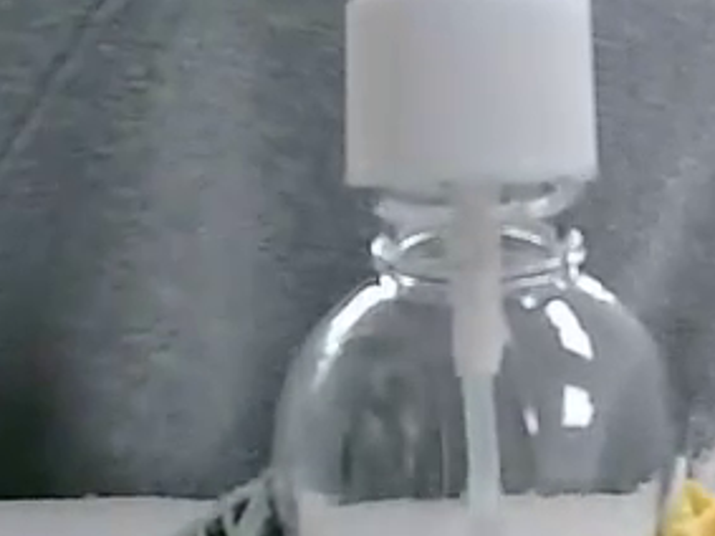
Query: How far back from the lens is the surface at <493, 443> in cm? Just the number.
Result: 10.0
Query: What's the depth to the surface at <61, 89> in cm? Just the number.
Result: 35.0
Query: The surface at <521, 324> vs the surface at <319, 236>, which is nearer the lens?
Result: surface at <521, 324>
